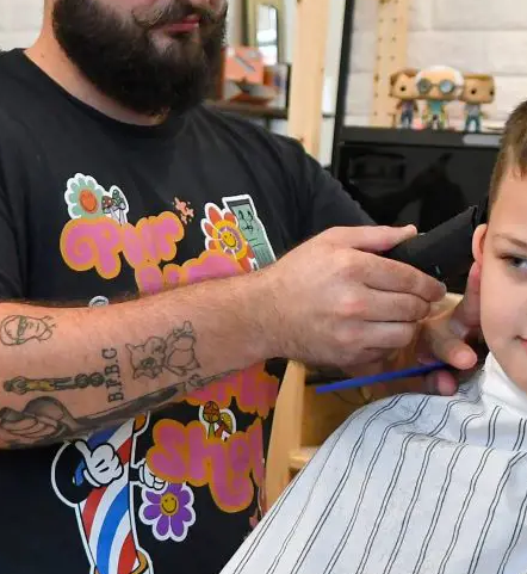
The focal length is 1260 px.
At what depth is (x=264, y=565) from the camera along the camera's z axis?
1.30 meters

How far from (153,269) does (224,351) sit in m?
0.19

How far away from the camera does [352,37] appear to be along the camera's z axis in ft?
10.0

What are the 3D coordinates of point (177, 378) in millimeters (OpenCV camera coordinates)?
(-87, 92, 1268)

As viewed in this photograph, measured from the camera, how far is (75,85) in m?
1.47

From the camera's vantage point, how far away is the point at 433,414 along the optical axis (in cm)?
141

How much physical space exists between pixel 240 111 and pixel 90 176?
5.95 ft

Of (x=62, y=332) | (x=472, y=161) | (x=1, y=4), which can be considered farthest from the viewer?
(x=1, y=4)

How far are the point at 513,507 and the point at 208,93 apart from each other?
24.6 inches

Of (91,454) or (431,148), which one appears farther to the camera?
(431,148)

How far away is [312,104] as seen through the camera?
101 inches

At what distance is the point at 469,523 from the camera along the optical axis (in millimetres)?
1292

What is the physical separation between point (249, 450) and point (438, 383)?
24 centimetres

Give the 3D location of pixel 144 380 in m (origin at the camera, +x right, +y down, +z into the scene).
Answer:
(-0.12, 0.09, 1.26)

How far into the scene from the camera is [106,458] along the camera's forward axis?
4.38ft

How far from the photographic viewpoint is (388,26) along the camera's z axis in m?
2.95

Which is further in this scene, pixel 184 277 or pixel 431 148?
pixel 431 148

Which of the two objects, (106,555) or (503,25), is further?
(503,25)

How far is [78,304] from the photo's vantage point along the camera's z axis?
133cm

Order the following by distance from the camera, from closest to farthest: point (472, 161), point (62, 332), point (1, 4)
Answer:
point (62, 332) → point (472, 161) → point (1, 4)

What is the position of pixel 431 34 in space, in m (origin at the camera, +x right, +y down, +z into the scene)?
(0.40, -0.60, 2.95)

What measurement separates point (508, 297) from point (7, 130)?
22.2 inches

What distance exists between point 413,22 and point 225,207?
5.21ft
